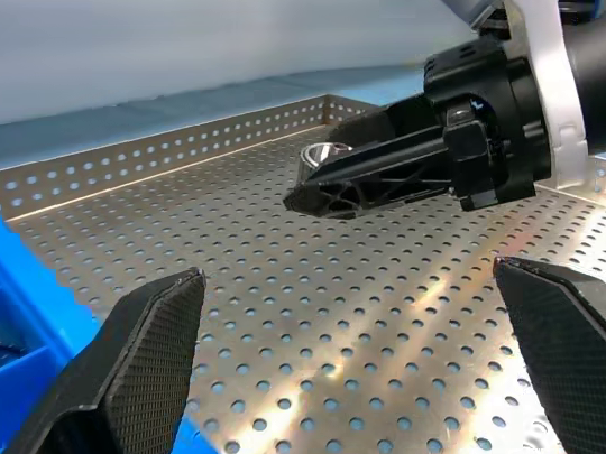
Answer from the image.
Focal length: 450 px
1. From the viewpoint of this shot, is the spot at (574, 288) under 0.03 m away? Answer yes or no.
no
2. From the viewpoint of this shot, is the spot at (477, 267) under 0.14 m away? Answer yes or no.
no
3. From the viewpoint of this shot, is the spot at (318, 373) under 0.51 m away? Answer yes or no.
yes
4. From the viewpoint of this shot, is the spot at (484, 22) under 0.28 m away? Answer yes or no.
yes
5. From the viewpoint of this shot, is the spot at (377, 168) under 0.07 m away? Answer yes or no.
no
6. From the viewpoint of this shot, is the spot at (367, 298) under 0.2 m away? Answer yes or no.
no
